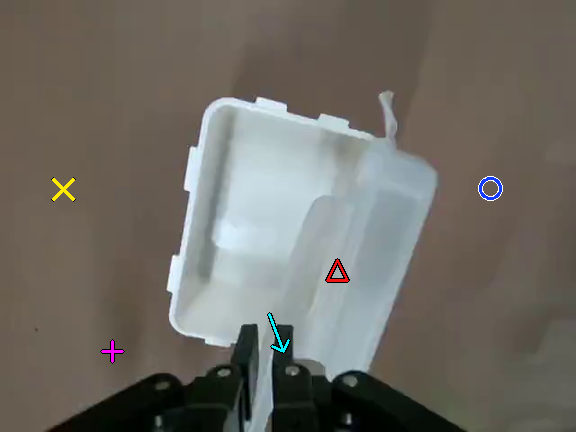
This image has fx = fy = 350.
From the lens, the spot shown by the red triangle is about 19cm away.
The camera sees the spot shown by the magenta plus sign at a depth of 45cm.
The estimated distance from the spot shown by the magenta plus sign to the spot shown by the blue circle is 51cm.
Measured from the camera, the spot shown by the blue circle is 41cm away.
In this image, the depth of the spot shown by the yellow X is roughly 38cm.
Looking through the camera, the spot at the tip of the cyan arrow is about 12cm away.
